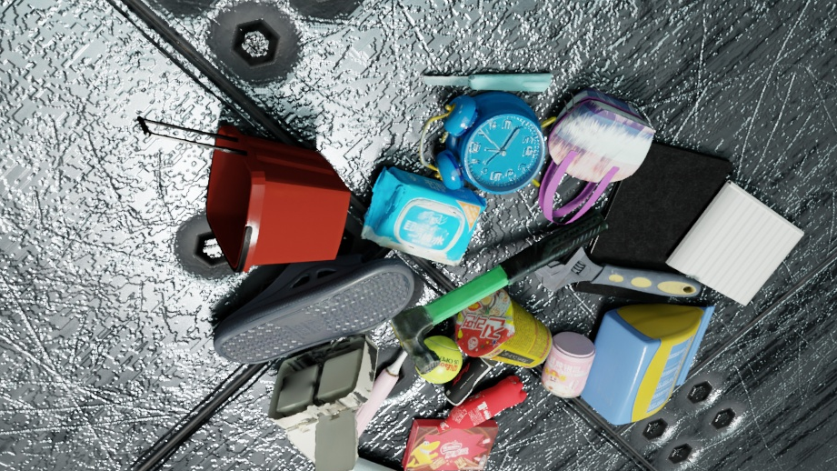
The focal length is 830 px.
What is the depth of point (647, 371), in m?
1.223
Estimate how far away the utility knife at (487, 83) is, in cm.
96.5
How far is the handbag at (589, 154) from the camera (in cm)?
105.3
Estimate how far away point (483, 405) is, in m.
1.210
